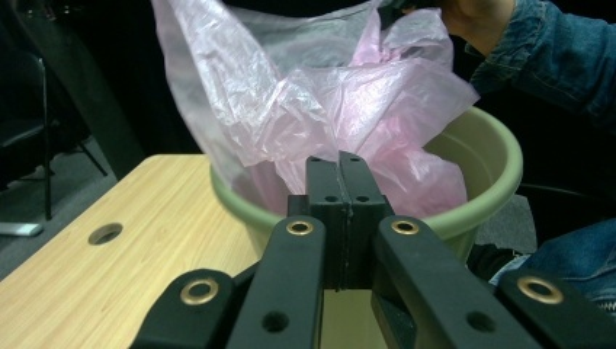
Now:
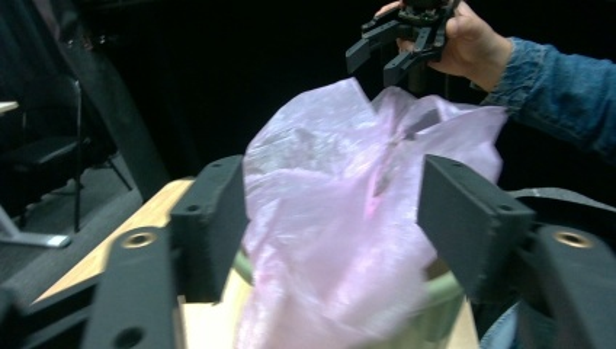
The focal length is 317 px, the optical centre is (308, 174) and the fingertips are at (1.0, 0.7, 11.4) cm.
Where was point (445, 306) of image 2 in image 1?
[463, 236]
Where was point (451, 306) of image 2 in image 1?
[469, 236]
